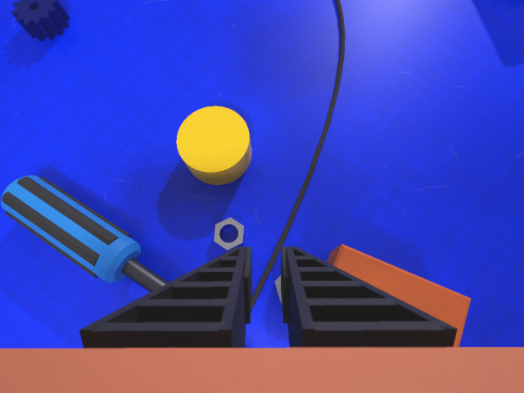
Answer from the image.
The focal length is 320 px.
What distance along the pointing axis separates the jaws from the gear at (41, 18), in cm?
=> 14.2 cm.
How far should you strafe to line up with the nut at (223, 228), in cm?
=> Left by 2.4 cm.
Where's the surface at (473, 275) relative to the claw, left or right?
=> Right.
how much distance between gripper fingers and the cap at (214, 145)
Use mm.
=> 87 mm.
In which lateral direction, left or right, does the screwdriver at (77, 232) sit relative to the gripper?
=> Left.
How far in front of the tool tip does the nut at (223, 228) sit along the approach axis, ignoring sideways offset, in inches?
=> 2.5 in.
